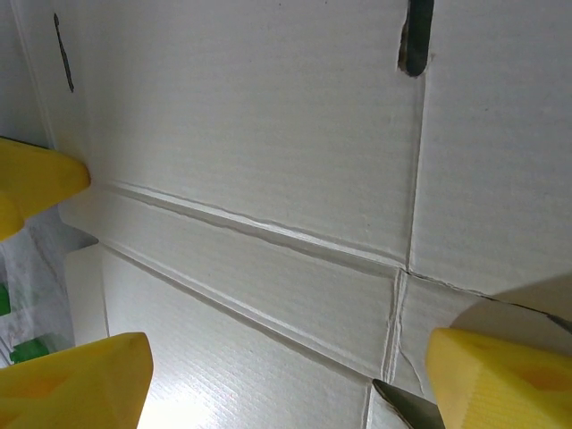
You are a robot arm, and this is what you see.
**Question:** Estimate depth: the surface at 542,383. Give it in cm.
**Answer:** It's 6.9 cm away.

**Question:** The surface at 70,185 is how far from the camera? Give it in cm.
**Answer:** The depth is 21.2 cm.

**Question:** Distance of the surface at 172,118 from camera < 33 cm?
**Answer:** Yep.

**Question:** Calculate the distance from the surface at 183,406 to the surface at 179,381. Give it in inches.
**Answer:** The distance is about 0.6 in.

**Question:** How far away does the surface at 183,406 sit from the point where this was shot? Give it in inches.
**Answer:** 7.6 in from the camera.

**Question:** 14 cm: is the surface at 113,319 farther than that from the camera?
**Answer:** Yep.

